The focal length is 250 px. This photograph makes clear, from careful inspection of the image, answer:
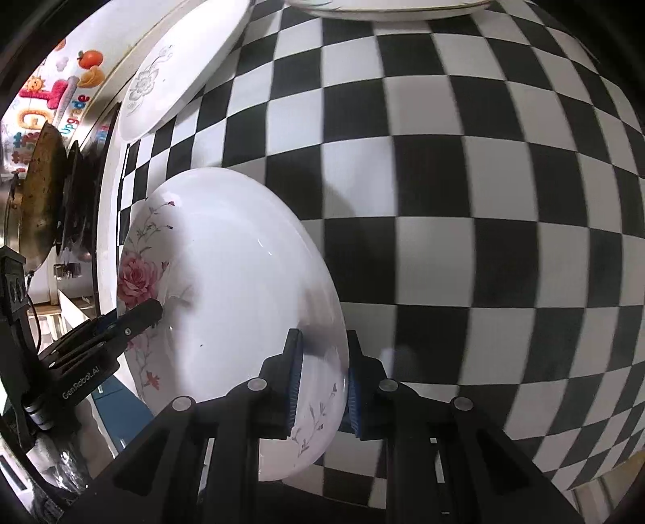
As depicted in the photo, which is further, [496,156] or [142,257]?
[142,257]

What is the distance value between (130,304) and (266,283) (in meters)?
0.143

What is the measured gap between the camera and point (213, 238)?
153 mm

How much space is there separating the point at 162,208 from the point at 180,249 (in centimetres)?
3.5

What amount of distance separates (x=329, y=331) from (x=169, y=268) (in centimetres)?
15.2

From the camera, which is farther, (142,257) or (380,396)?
(142,257)

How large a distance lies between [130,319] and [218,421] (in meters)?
0.154

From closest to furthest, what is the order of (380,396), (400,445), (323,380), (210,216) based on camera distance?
(400,445)
(380,396)
(323,380)
(210,216)

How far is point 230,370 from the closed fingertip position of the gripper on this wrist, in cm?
7.8

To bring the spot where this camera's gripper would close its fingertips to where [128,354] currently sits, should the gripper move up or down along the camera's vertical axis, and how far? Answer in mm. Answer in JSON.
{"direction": "down", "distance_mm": 35}

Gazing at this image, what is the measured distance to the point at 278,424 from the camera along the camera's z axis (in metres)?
0.061

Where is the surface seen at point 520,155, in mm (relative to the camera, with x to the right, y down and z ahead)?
(133, -78, 112)

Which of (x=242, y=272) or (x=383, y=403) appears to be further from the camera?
(x=242, y=272)

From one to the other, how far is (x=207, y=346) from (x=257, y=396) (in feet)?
0.395

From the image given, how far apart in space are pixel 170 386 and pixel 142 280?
0.307ft

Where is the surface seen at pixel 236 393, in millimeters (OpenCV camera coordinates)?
(-27, 38, 68)

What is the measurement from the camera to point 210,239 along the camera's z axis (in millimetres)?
155

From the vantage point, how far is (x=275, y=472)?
0.366ft

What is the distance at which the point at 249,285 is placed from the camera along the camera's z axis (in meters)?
0.147

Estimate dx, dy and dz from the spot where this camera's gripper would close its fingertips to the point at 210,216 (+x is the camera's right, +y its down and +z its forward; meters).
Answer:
(-0.073, -0.072, 0.017)

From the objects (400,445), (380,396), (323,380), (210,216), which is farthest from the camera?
(210,216)

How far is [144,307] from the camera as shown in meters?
0.166

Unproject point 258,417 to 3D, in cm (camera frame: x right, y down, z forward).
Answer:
(-1.9, 4.3, 6.3)

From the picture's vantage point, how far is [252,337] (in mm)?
149

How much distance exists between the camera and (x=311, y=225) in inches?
6.82

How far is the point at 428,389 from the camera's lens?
0.147 m

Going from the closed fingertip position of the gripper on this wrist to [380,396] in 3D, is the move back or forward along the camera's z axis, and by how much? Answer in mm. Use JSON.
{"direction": "back", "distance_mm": 61}
